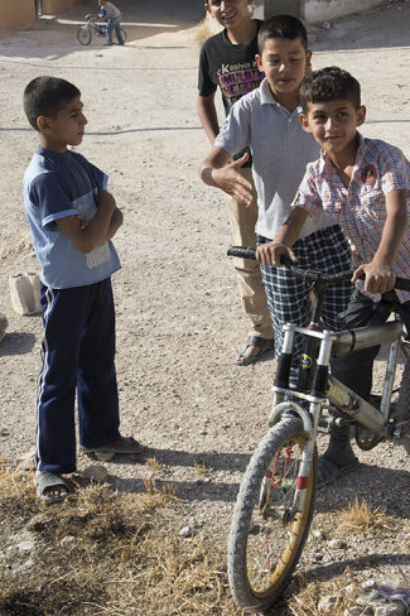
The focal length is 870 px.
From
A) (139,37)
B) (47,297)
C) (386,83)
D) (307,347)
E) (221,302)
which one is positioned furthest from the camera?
(139,37)

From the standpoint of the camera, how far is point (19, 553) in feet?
10.9

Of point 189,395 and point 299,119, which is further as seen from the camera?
point 189,395

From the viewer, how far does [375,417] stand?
10.6ft

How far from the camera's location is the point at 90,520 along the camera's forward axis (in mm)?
3437

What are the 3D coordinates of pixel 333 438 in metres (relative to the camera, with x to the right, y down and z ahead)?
(0.53, 0.53, 3.62)

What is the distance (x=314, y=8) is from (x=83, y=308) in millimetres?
14285

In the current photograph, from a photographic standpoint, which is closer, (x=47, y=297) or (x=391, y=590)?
(x=391, y=590)

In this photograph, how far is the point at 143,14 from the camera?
2731 cm

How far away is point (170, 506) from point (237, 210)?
1.58 metres

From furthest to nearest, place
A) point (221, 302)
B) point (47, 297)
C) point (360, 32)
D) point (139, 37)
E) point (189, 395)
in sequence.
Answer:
point (139, 37) → point (360, 32) → point (221, 302) → point (189, 395) → point (47, 297)

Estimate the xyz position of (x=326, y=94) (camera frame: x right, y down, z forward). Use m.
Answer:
(0.40, -0.71, 2.84)

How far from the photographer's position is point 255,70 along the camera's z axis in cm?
399

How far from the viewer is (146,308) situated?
17.4ft

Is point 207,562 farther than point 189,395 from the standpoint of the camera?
No

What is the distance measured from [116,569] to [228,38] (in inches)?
94.8

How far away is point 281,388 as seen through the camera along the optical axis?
9.44 feet

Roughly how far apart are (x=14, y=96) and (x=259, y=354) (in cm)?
998

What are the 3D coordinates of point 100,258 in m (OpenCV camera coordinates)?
(-0.42, -0.20, 3.47)

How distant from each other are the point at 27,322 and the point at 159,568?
2435mm

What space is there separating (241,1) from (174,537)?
2.33 metres

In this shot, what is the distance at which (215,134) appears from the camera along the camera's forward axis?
4.17m

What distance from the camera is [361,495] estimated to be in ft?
11.5
